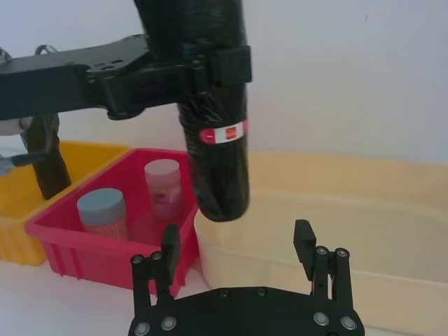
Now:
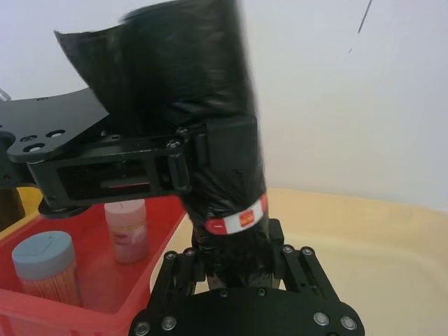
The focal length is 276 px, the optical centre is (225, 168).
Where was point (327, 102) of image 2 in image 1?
[346, 68]
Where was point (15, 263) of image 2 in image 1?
[80, 211]
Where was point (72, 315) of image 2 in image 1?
[133, 248]
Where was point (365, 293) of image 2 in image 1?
[382, 242]
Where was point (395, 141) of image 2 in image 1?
[412, 103]
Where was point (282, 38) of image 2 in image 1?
[301, 8]
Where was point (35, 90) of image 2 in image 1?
hidden
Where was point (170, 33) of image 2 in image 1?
out of view
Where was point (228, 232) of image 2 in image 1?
moved
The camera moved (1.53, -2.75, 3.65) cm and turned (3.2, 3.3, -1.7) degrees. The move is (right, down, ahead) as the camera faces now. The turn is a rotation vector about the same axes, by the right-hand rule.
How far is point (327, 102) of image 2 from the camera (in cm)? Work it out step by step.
In image 1: (346, 68)
Lens distortion: small
With the camera's turn undone = (346, 68) rotated by (-3.2, -3.3, 1.7) degrees = (328, 90)
Parallax in y = 90 - 102 = -12 px
Pixels from centre = 90 - 168 = -78 px
Depth = (focal length * move down - pixels from centre * move ahead) / parallax = (276 * (-2.75) - (-78) * 3.65) / (-12) = (-759 - (-284.7)) / (-12) = -474.3 / (-12) = 39.5 cm
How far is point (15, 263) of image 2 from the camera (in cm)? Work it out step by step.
In image 1: (80, 211)
Lens distortion: small
With the camera's turn undone = (80, 211) rotated by (-3.2, -3.3, 1.7) degrees = (56, 224)
Parallax in x = 56 - 15 = 41 px
Pixels from centre = 56 - 225 = -169 px
Depth = (focal length * move right - pixels from centre * move ahead) / parallax = (276 * 1.53 - (-169) * 3.65) / 41 = (422.28 - (-616.85)) / 41 = 1039.13 / 41 = 25.3 cm
